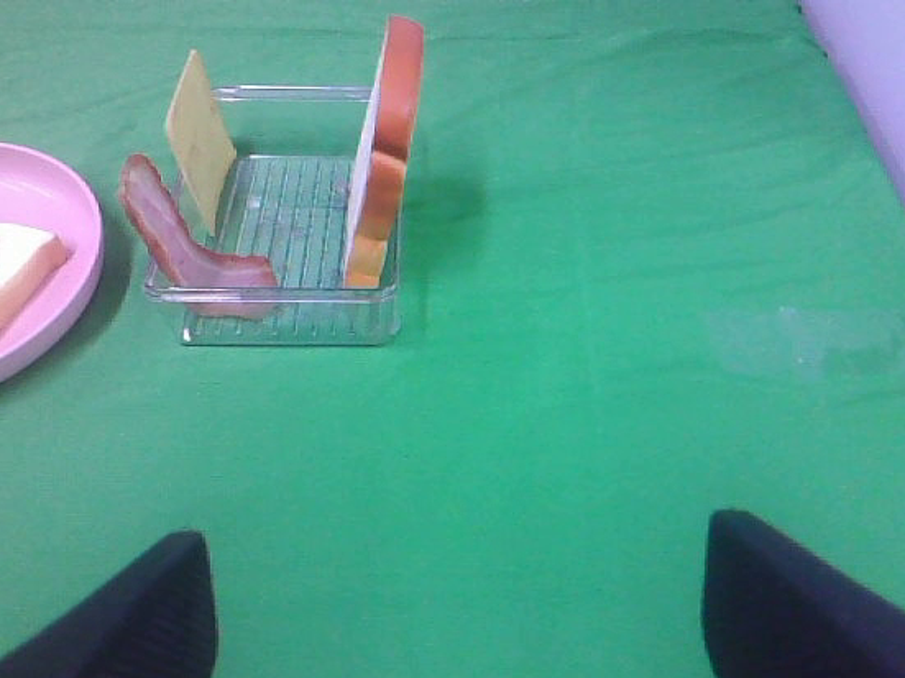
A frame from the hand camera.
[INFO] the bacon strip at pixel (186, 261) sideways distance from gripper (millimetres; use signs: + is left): 139
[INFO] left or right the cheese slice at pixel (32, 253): left
